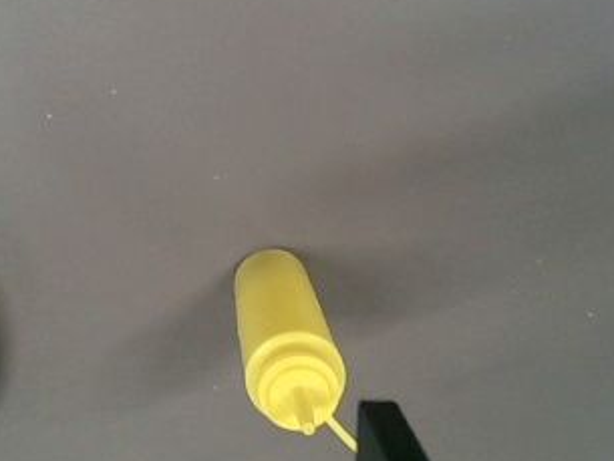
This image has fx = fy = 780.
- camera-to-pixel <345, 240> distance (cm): 51.3
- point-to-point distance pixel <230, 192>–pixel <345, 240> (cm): 8.0
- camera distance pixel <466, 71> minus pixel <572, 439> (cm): -8.6
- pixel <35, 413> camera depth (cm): 52.1
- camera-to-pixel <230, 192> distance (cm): 49.3
